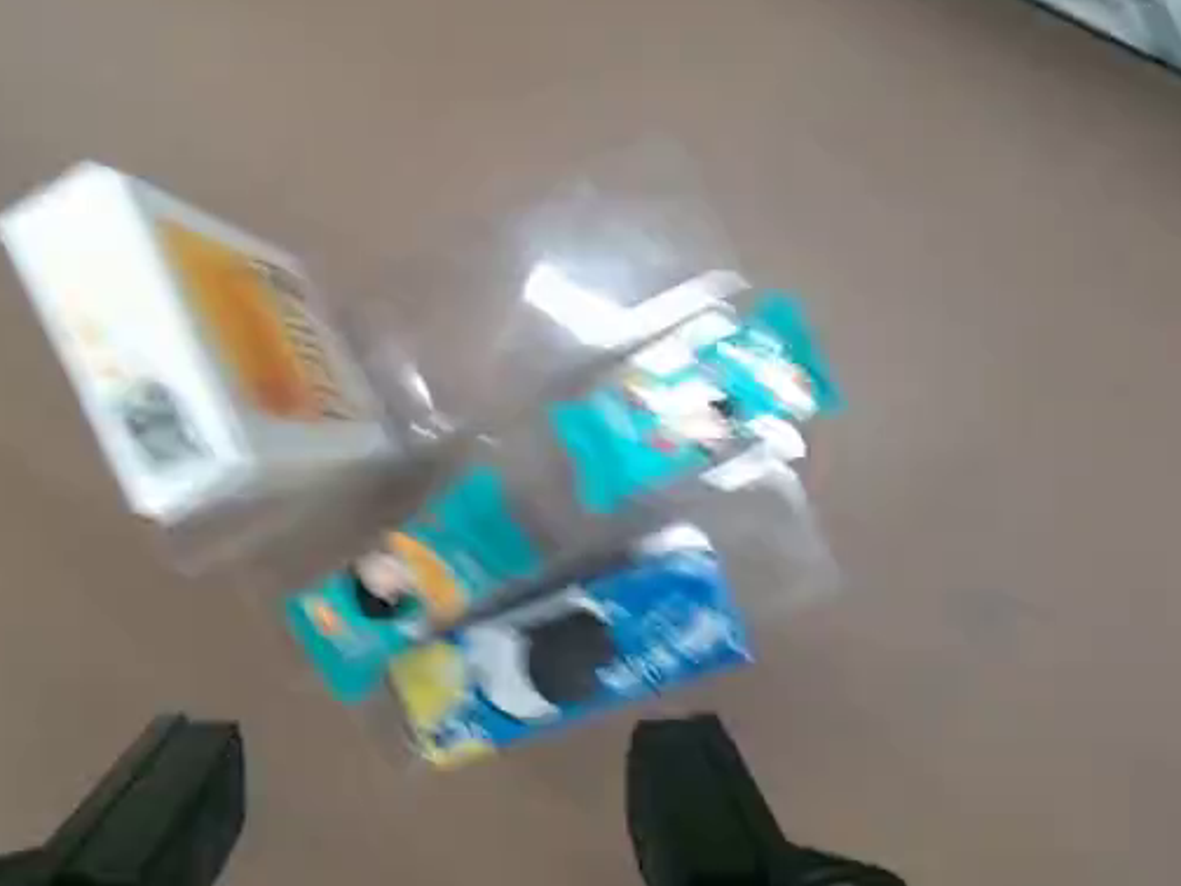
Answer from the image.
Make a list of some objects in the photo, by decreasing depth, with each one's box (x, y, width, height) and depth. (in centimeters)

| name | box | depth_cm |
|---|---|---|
| clear plastic bag | [155, 145, 682, 556] | 53.8 |
| blue snack package | [389, 525, 361, 241] | 45.3 |
| blue snack package | [286, 466, 253, 237] | 42.3 |
| blue snack package | [548, 293, 293, 220] | 40.7 |

